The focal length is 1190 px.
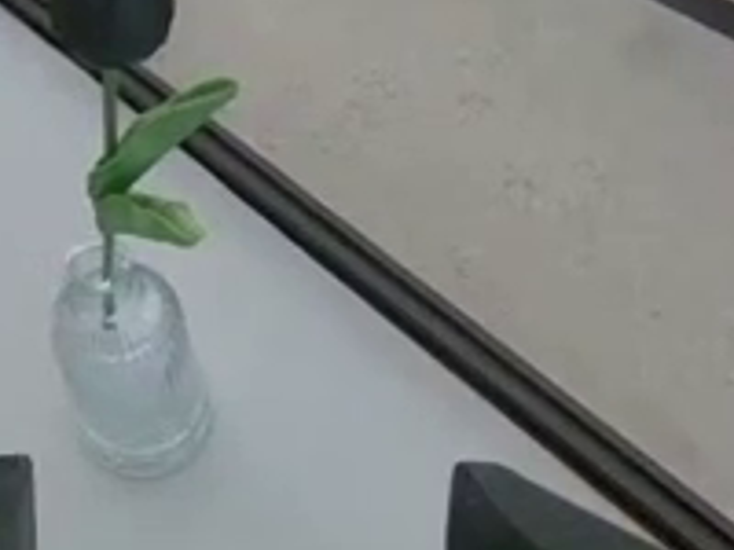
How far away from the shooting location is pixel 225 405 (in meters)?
0.578

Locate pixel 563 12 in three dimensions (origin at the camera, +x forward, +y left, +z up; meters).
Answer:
(2.015, -0.301, 0.421)

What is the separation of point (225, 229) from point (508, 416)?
18.4 centimetres

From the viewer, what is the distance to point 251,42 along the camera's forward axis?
2.012 metres

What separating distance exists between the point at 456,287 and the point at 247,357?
1.111m

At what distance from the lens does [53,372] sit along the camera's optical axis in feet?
1.943

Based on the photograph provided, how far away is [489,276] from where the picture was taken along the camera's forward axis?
1.704m

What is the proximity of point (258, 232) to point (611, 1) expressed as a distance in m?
1.510

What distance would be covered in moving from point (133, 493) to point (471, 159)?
4.380ft

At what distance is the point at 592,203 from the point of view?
5.824 feet

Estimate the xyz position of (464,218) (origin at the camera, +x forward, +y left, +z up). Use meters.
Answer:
(1.768, -0.128, 0.080)

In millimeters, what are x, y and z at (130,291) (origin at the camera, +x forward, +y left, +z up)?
(489, 100, -7)

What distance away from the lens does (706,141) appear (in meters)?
1.838

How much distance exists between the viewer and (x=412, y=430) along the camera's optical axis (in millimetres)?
567

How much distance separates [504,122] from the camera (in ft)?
6.151

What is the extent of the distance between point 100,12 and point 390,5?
179.1 cm

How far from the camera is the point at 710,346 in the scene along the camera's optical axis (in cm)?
162.9

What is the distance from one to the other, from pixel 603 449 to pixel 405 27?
5.084ft
